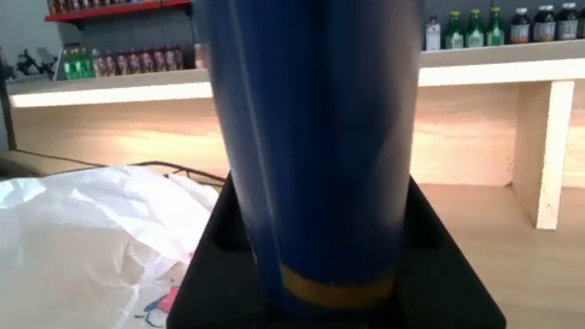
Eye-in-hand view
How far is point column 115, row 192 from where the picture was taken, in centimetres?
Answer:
About 39.2 centimetres.
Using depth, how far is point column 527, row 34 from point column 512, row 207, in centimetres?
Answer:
141.2 centimetres
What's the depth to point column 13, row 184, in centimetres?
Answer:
33.7 centimetres or so.
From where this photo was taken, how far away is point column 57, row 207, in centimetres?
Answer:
Close to 36.5 centimetres.
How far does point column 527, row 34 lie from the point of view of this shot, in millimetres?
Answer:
Depth: 1566 millimetres.
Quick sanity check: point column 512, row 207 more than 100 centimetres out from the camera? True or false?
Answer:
false
